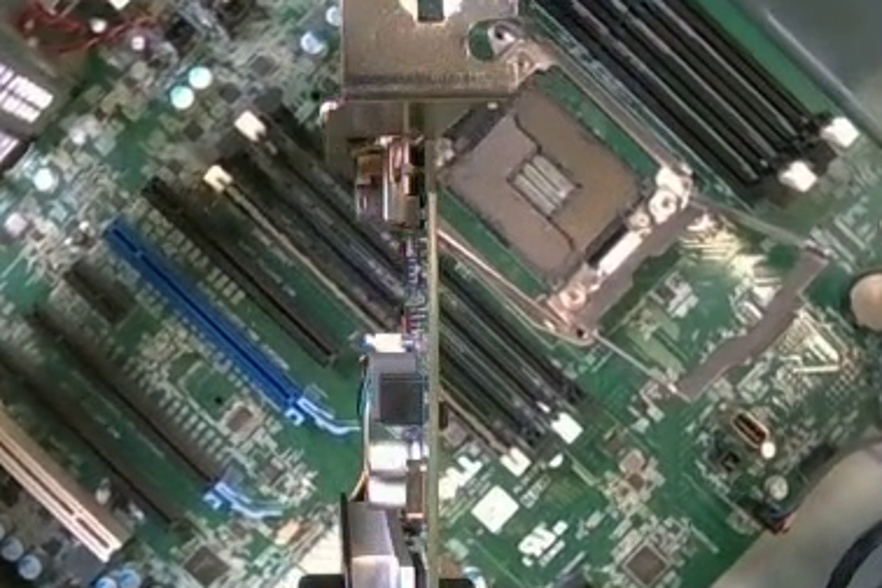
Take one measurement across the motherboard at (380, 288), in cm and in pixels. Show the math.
Actual size ≈ 29.0 cm
Edges: (98, 44), (716, 578)
Apparent size = √((716 − 98)² + (578 − 44)²) = 817 px
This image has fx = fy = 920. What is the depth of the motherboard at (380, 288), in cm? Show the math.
Depth = focal length × actual size ÷ apparent size = 920 × 29.0 ÷ 817 = 32.7 cm
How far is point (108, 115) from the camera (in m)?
0.328
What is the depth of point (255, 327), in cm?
32.6
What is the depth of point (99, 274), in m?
0.329
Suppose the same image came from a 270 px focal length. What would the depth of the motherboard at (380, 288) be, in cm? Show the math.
Depth = focal length × actual size ÷ apparent size = 270 × 29.0 ÷ 817 = 9.6 cm
